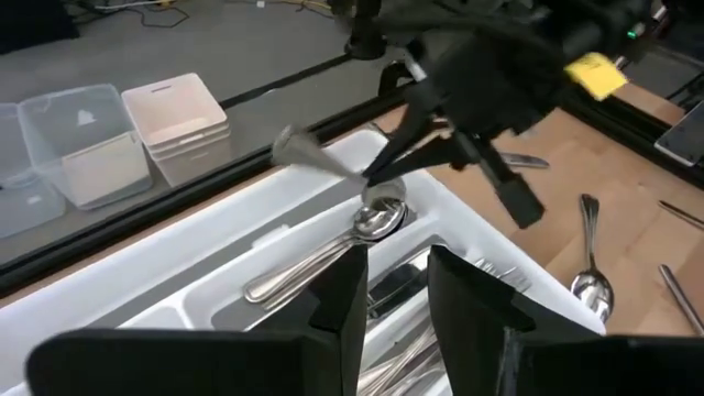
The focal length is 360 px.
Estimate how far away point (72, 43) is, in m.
2.14
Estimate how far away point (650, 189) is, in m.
0.47
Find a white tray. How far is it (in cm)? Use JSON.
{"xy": [33, 320], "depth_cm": 27.5}
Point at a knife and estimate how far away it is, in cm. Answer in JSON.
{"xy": [531, 160], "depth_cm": 48.4}
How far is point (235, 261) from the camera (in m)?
0.31
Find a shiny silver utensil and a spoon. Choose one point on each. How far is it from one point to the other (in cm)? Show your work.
Shiny silver utensil: pixel (671, 281), depth ≈ 37.9 cm
Spoon: pixel (375, 224), depth ≈ 35.7 cm
Difference across the image ≈ 32.5 cm
Depth difference = 37.9 − 35.7 = 2.2 cm
Total distance = √(difference across the image² + depth difference²) = √(32.5² + 2.2²) = 32.6 cm
